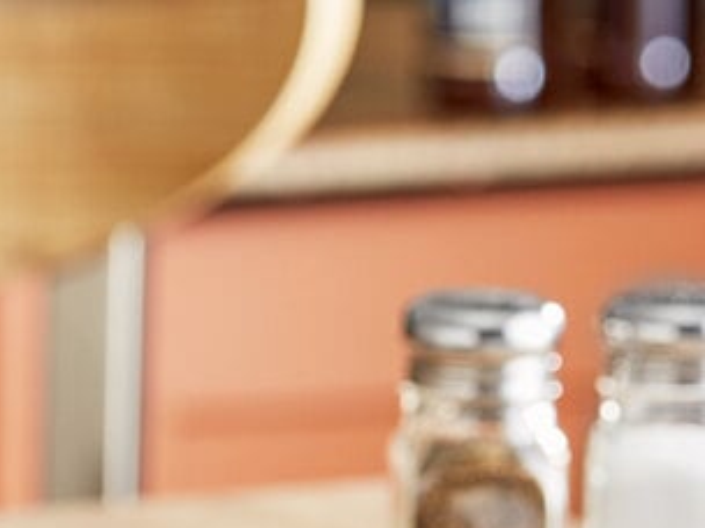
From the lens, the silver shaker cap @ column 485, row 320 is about 1.3 m away.
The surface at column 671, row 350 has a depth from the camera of 1.3 m.
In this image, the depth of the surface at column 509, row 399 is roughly 1.3 m.
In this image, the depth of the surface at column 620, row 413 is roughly 1.4 m.
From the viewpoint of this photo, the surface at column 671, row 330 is 1.3 m away.
